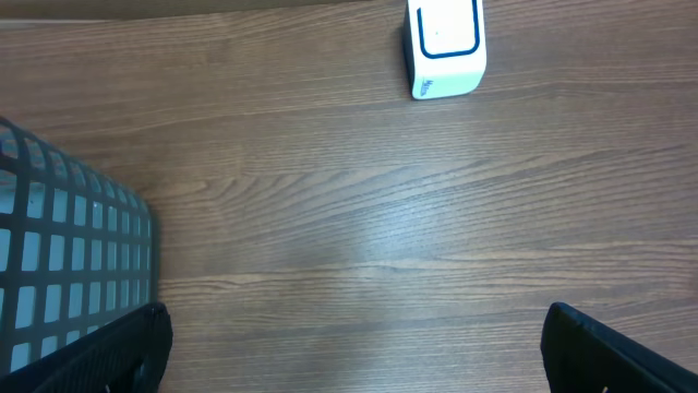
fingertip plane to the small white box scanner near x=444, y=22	405 millimetres
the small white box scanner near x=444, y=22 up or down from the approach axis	up
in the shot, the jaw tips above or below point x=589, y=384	above
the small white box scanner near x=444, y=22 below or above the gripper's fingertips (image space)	above
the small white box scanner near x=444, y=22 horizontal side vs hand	right
